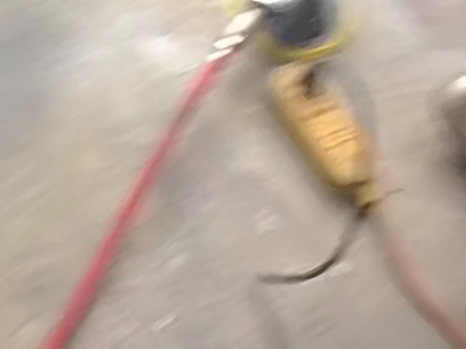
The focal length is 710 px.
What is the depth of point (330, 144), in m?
0.71
